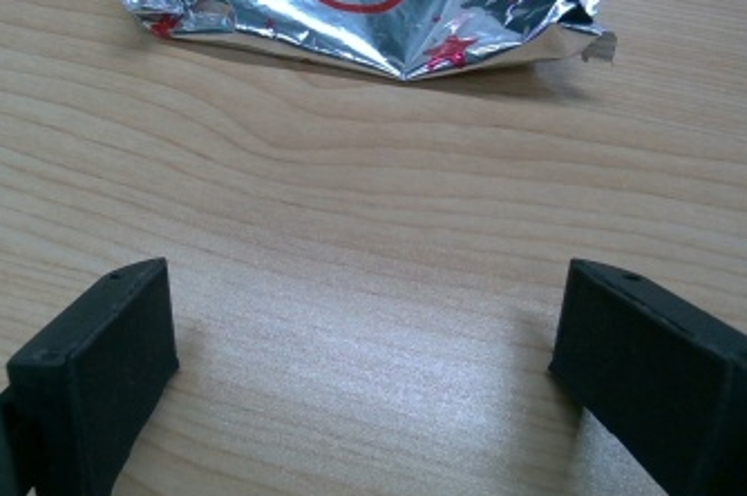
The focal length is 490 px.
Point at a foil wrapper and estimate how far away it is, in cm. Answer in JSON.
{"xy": [399, 34], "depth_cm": 14.0}
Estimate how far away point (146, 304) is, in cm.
7.5
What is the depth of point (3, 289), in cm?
11.0
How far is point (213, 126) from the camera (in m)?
0.133
